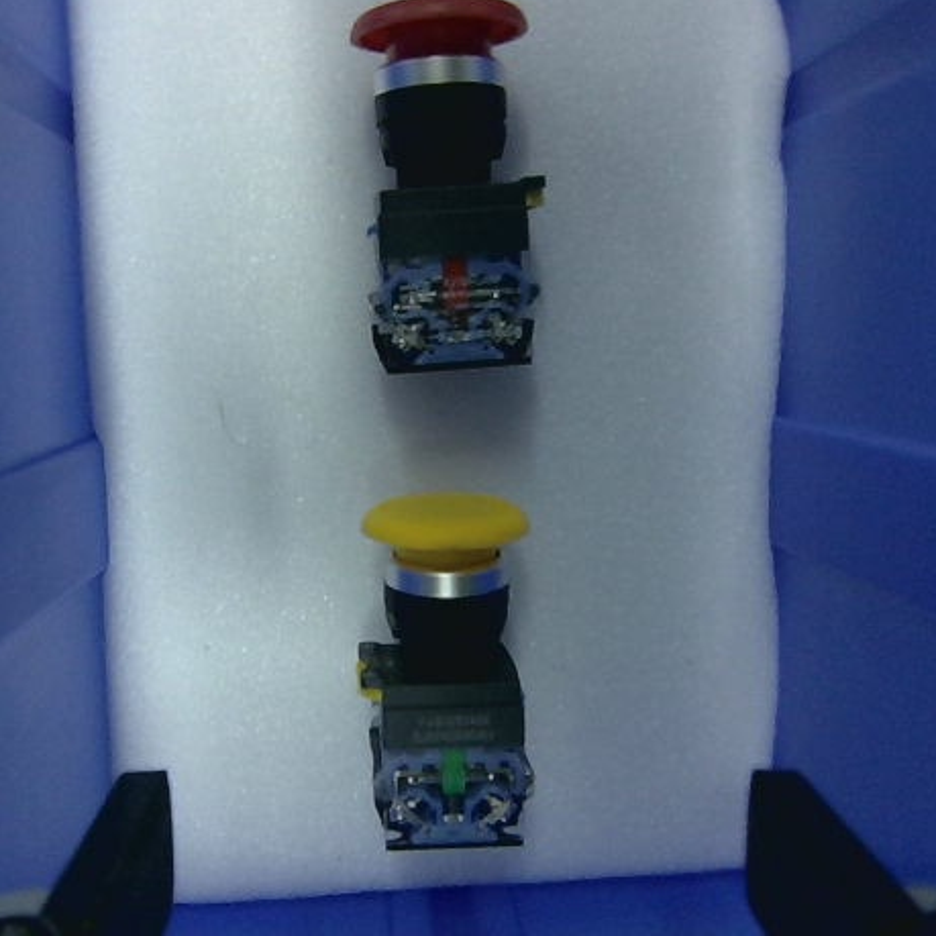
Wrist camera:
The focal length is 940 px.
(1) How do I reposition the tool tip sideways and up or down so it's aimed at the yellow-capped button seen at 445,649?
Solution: left by 0.1 centimetres, up by 0.9 centimetres
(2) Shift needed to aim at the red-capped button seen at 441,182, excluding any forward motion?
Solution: left by 0.3 centimetres, up by 11.0 centimetres
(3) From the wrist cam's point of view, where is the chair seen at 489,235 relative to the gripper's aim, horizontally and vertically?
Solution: I'd need a view that shows the chair, and this one doesn't.
